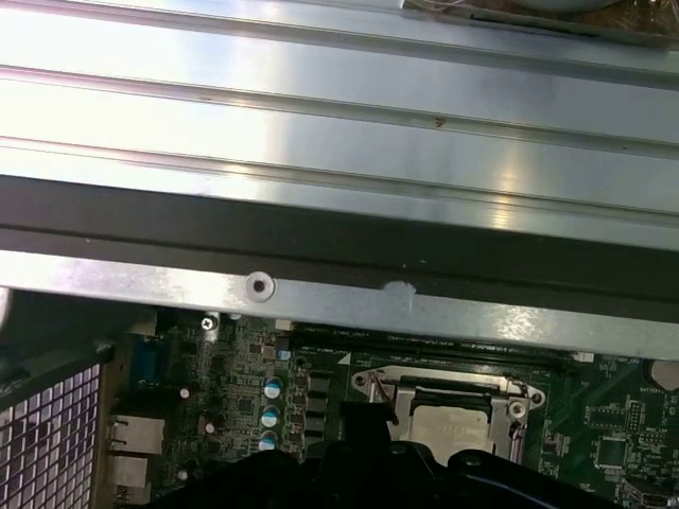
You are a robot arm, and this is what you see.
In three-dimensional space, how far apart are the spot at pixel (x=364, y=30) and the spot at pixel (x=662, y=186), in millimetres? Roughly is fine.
194 millimeters
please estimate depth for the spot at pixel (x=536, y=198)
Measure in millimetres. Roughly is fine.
240 millimeters
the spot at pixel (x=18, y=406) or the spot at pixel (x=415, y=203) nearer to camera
the spot at pixel (x=18, y=406)
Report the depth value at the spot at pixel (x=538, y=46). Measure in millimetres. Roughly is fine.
239 millimeters
